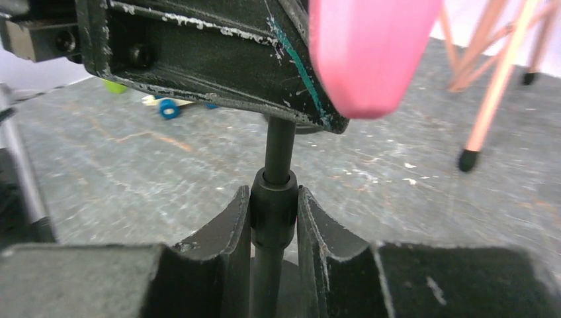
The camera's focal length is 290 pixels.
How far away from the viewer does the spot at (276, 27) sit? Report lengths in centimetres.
Maybe 8.6 cm.

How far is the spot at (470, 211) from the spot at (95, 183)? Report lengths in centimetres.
Just about 42.3 cm.

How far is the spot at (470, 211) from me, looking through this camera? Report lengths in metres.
The spot at (470, 211) sits about 0.297 m away.

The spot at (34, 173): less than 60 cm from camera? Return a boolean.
True

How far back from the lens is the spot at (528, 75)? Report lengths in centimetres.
It's 43.7 cm away.

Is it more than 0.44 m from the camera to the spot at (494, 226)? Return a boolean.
False

